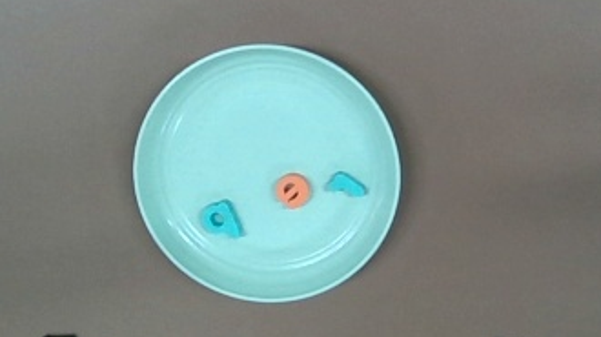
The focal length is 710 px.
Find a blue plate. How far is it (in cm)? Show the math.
Location: (252, 119)
Opposite edges: (133, 173), (399, 173)
Apparent size = 399 − 133 = 266 px
Real size ≈ 19.8 cm
Depth = focal length × real size / apparent size = 710 × 19.8 / 266 = 52.8 cm
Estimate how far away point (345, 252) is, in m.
0.54
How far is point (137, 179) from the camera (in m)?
0.52
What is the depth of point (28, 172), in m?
0.55
